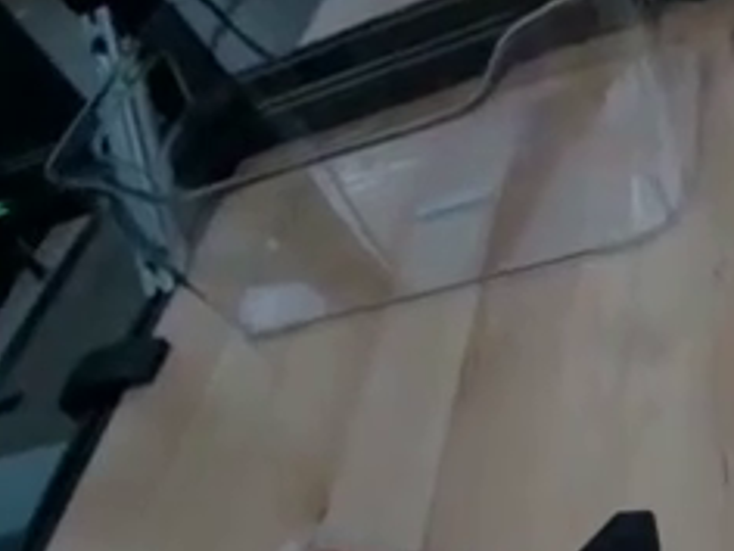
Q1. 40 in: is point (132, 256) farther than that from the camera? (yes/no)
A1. No.

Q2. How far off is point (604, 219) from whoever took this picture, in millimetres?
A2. I'd say 391 mm.

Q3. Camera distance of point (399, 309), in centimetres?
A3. Its depth is about 45 cm.

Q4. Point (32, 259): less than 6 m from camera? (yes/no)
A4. Yes.

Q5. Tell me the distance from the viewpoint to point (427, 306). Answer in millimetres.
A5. The depth is 437 mm.

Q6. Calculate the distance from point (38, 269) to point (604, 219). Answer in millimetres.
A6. roughly 2850 mm

